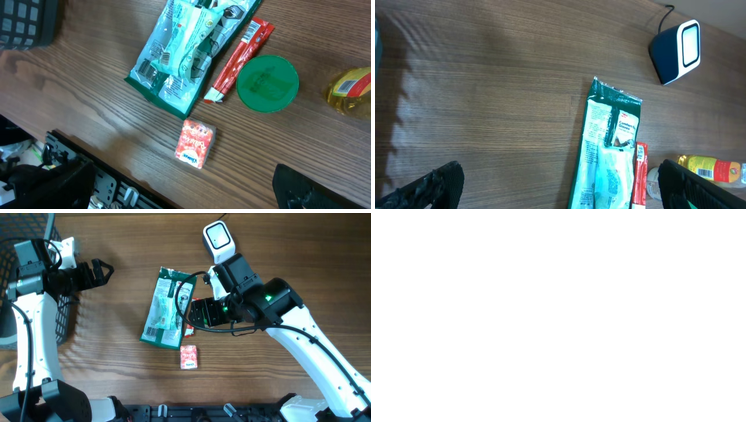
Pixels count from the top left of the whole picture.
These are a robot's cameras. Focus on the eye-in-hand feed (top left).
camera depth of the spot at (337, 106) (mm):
215
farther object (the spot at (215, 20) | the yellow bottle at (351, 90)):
spot at (215, 20)
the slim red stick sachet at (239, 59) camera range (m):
0.29
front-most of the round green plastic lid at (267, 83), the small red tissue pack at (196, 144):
round green plastic lid
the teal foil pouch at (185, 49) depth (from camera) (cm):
28
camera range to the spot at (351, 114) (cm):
19
